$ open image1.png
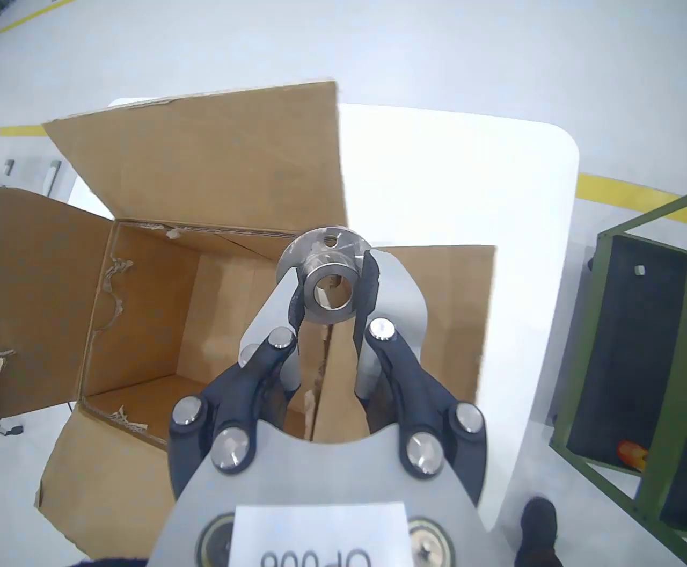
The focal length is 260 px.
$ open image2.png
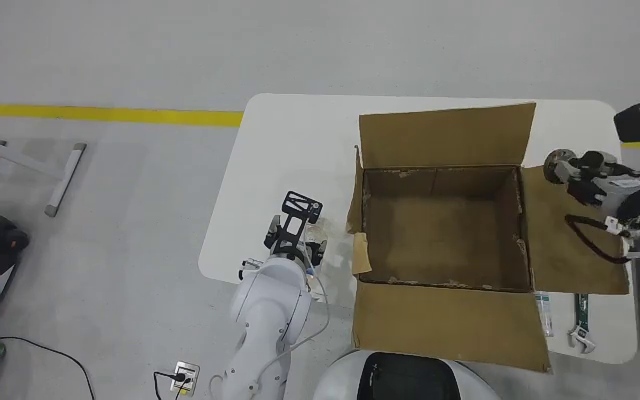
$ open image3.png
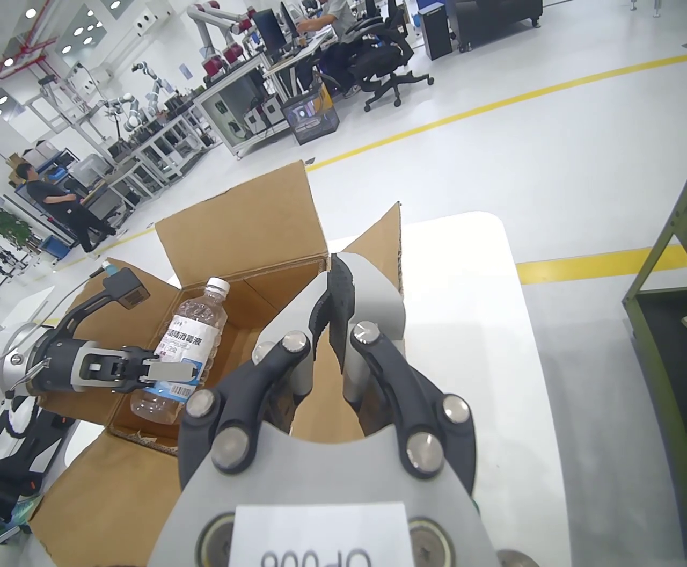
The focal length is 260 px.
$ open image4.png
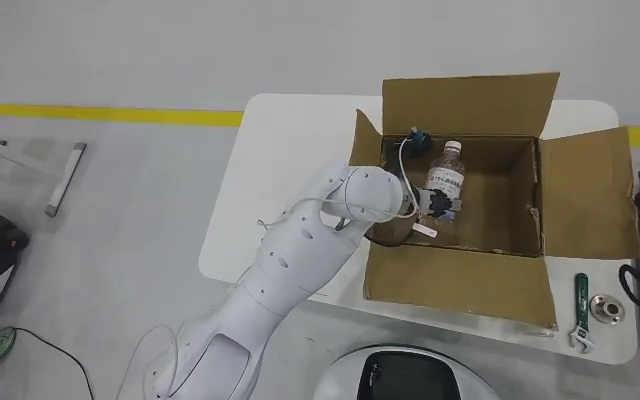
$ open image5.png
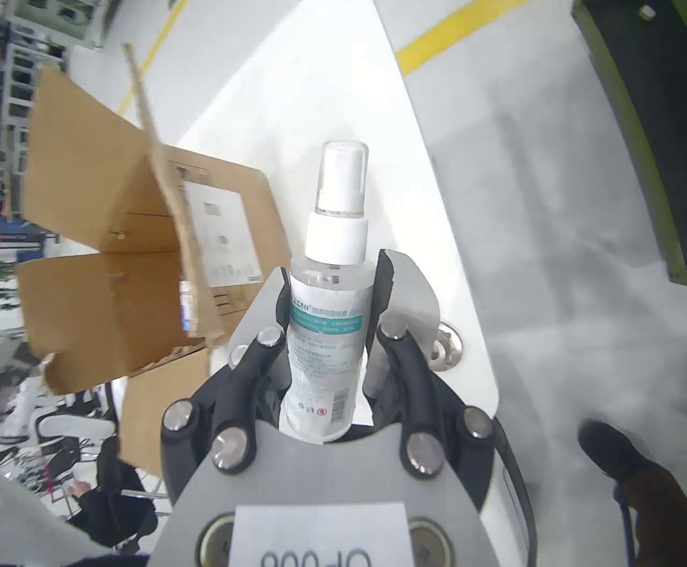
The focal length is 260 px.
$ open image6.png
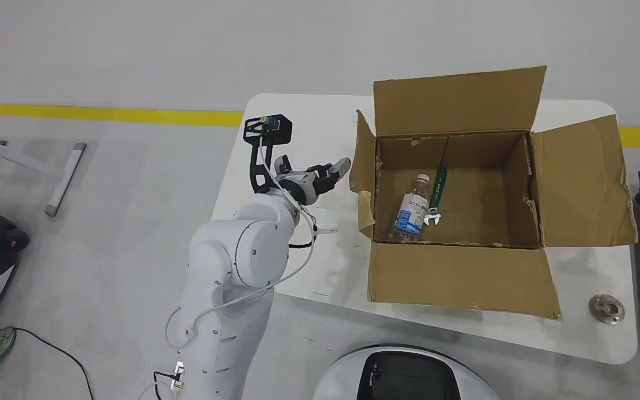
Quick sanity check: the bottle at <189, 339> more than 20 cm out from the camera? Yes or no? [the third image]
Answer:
yes
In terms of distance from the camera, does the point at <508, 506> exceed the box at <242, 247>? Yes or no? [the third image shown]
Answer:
no
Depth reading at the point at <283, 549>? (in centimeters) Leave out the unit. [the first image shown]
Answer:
4.1
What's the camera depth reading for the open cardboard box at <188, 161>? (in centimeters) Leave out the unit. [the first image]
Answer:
21.3
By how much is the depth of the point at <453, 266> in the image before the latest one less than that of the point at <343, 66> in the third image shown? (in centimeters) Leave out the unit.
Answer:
252.5
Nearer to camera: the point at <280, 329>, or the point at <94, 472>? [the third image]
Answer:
point at <280, 329>
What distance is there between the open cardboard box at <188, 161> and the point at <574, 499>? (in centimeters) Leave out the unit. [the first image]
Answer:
135.4
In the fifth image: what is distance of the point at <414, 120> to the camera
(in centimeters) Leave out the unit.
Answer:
27.7
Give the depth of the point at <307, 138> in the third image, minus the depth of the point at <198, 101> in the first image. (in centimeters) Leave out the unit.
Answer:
260.0
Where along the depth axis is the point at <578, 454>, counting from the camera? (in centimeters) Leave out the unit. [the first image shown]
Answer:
60.3
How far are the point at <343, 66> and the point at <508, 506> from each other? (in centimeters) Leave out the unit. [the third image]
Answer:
357.8
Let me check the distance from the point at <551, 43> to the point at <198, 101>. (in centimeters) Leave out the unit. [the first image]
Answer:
153.5
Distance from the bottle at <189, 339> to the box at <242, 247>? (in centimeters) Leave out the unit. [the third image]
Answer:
14.1
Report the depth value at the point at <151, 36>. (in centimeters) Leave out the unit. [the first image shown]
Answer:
149.7
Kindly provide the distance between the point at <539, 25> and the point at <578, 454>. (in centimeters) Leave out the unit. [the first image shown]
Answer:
161.2
